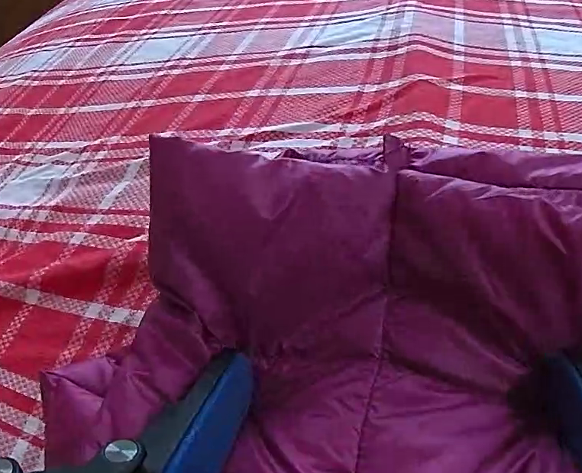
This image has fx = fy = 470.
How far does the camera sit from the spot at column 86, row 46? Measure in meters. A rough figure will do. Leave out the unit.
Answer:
0.41
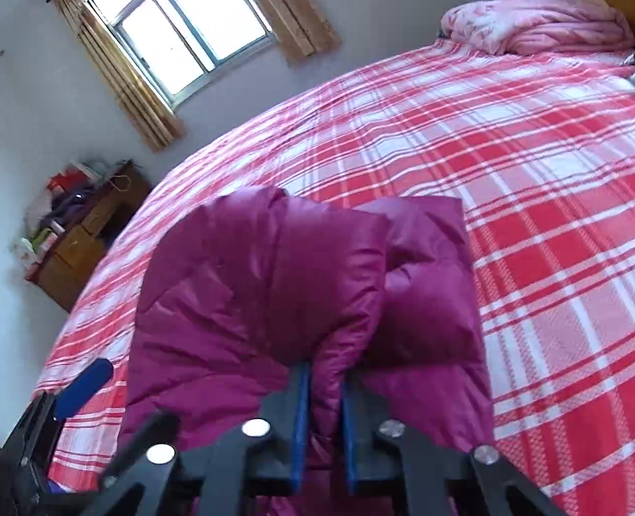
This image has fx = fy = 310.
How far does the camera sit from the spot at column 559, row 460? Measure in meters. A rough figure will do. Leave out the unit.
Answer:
0.10
